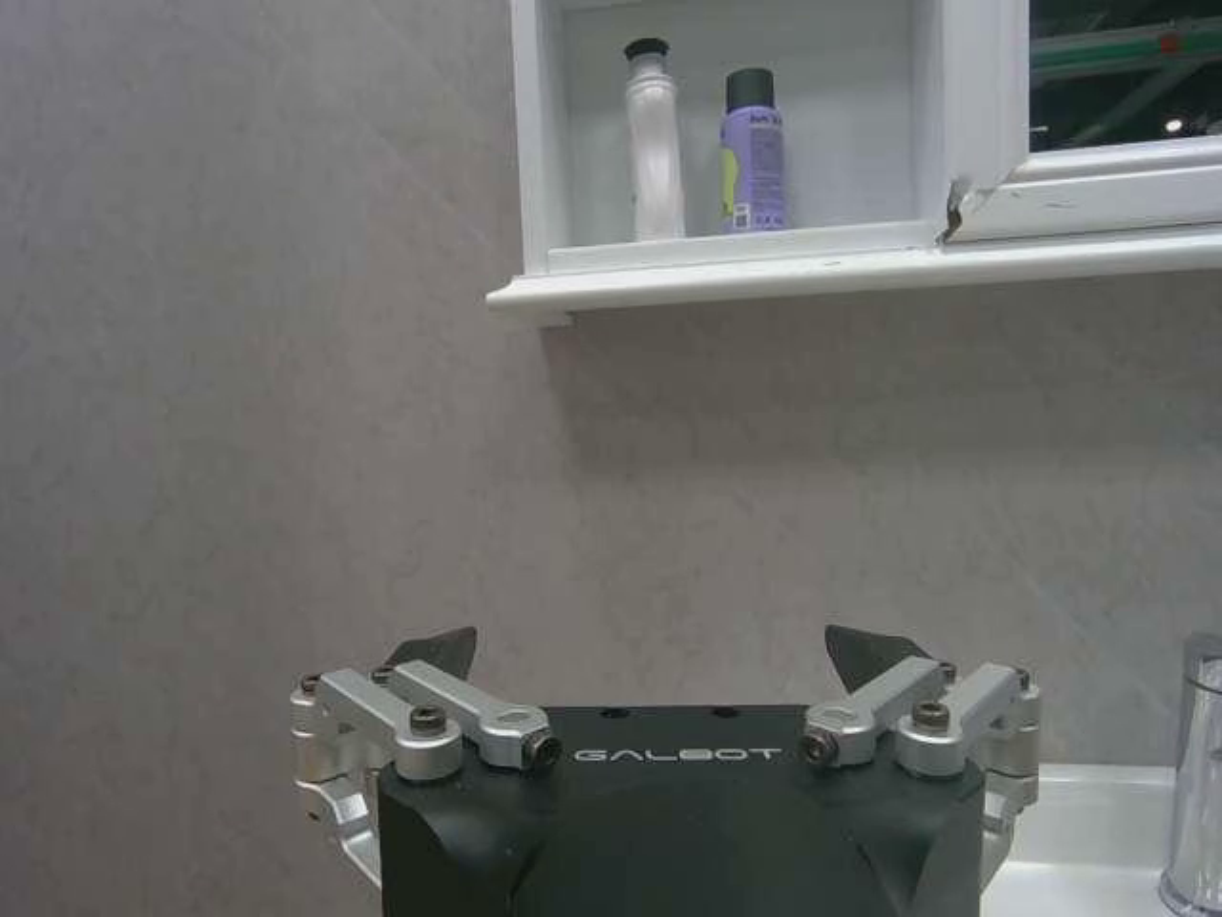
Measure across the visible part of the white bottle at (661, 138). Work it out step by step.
Actual span ~ 3.3 cm
Endpoints: (631, 140), (679, 137)
Span in the image = sqrt((679 - 631)**2 + (140 - 137)**2) = 48 px
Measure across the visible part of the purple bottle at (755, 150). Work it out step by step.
Actual span ~ 4.0 cm
Endpoints: (722, 150), (781, 150)
Span in the image = 781 - 722 = 59 px
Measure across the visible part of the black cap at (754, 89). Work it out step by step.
Actual span ~ 3.2 cm
Endpoints: (726, 89), (774, 89)
Span in the image = 774 - 726 = 48 px
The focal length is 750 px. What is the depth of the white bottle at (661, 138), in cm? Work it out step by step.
Depth = focal length * actual span / span in the image = 750 * 3.3 / 48 = 51.6 cm
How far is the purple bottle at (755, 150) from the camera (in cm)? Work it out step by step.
Depth = focal length * actual span / span in the image = 750 * 4.0 / 59 = 50.8 cm
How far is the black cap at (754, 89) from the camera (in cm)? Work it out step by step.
Depth = focal length * actual span / span in the image = 750 * 3.2 / 48 = 50.0 cm
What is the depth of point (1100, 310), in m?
0.533
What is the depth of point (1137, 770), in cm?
54.9
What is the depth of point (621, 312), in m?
0.590
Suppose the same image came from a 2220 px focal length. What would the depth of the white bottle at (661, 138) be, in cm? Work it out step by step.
Depth = focal length * actual span / span in the image = 2220 * 3.3 / 48 = 152.6 cm
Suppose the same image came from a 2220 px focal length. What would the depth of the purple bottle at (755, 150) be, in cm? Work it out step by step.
Depth = focal length * actual span / span in the image = 2220 * 4.0 / 59 = 150.5 cm
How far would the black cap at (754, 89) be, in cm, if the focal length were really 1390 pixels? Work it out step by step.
Depth = focal length * actual span / span in the image = 1390 * 3.2 / 48 = 92.7 cm
